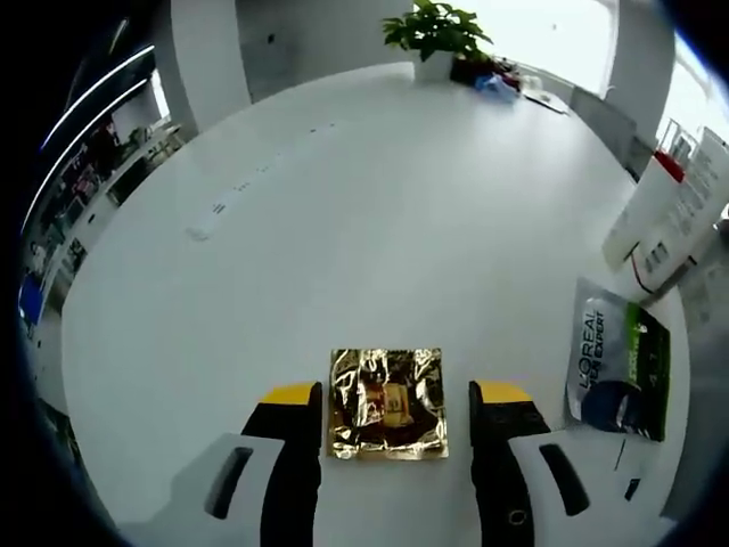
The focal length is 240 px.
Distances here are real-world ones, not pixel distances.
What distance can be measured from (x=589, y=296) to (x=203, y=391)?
0.297 meters

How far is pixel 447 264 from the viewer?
16.7 cm

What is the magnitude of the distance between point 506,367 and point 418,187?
17.4 cm

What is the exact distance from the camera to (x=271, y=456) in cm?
5.3

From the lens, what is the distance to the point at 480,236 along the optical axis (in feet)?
0.598

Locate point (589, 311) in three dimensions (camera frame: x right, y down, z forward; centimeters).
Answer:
(15.6, 2.4, 13.8)

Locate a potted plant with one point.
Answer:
[439, 34]

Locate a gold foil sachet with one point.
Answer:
(387, 402)

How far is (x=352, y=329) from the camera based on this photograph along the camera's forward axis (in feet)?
0.465

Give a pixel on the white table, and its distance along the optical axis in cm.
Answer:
(375, 217), 19.5 cm

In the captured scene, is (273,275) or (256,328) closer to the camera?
(256,328)

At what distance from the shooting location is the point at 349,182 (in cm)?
22.5

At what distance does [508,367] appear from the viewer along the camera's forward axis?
12.5 cm

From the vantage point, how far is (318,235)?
7.31 inches

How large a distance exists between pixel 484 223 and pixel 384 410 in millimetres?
162

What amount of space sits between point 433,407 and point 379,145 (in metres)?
0.289

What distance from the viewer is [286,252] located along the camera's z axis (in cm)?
17.7

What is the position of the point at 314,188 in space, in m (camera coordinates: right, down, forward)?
(-0.074, -0.093, 0.223)

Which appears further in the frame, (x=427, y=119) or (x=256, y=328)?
(x=427, y=119)

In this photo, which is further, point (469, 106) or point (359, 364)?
point (469, 106)
